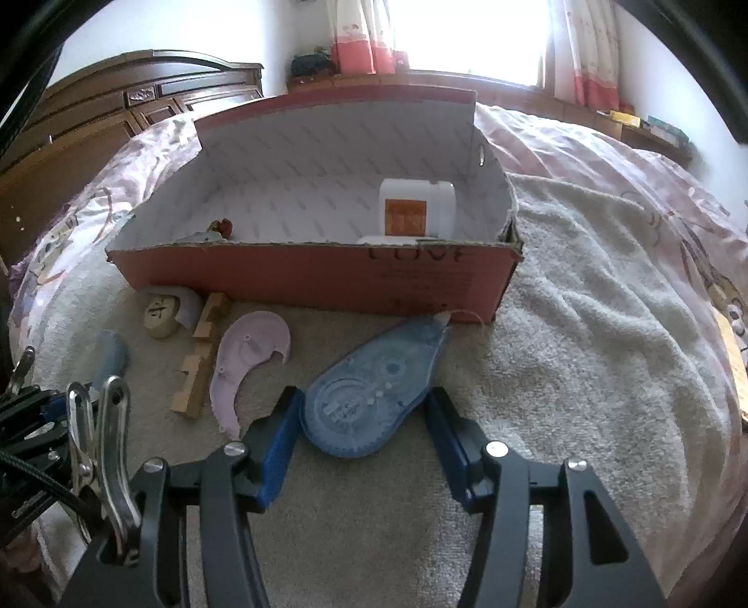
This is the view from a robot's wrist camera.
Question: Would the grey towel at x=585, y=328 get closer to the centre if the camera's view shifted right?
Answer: yes

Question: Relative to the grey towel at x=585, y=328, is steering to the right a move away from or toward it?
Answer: toward

